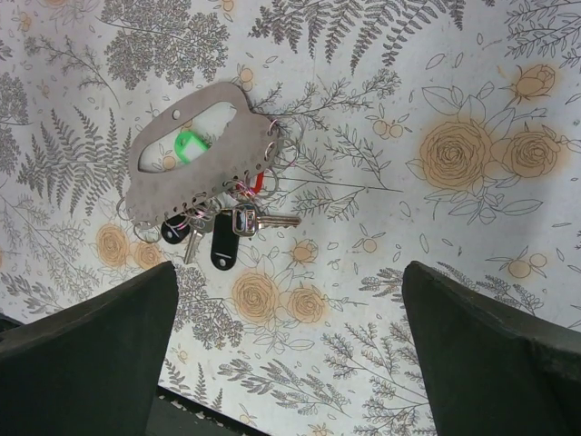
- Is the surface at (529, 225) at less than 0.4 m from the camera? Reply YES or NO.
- YES
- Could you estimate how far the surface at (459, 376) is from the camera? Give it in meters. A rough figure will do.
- approx. 0.10 m
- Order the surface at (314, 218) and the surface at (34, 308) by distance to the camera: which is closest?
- the surface at (314, 218)
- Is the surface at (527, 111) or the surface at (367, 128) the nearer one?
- the surface at (527, 111)
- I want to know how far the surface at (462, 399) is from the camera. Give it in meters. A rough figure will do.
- approx. 0.10 m
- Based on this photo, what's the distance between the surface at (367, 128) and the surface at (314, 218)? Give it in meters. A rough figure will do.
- approx. 0.07 m
